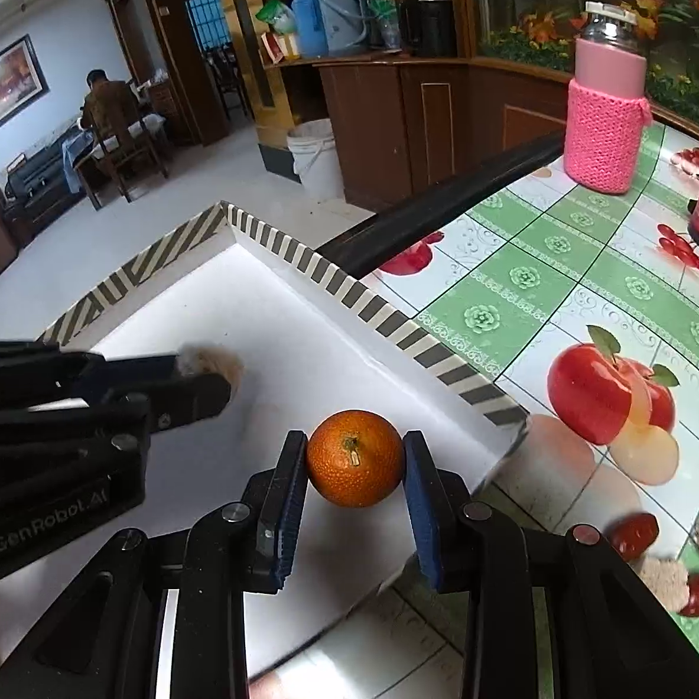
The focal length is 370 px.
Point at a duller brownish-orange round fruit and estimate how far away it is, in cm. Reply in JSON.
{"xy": [353, 452], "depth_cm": 10.2}
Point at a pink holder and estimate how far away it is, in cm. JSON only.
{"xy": [602, 135], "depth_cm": 21.7}
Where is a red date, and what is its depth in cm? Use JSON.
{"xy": [632, 535], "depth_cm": 10.0}
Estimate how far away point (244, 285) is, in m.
0.217
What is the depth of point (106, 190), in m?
2.717
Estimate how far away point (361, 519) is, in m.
0.135
